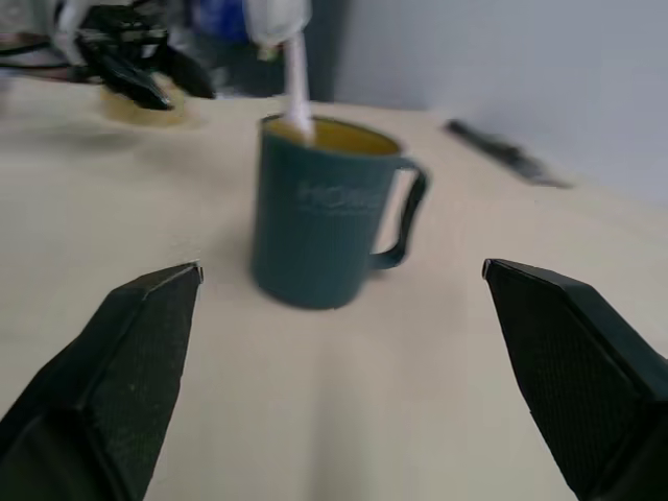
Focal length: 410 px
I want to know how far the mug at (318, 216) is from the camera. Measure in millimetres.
It's 201mm away.
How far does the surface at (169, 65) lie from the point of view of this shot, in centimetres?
It's 31.7cm away.
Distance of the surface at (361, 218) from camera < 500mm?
Yep.
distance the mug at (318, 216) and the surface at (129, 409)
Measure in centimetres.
It comes to 14.6cm.
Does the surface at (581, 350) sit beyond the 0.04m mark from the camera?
Yep.
